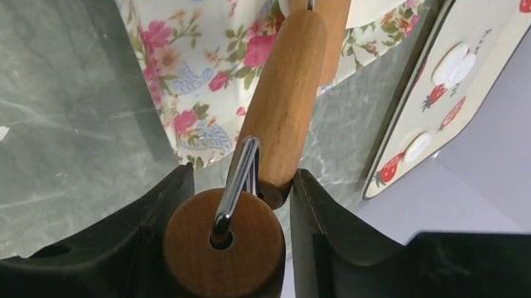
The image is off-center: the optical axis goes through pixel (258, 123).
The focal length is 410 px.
Where in 3D space is the wooden handle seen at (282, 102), relative to the camera? Use the camera axes x right, y down, z forward and give the answer in mm. (9, -8, 152)
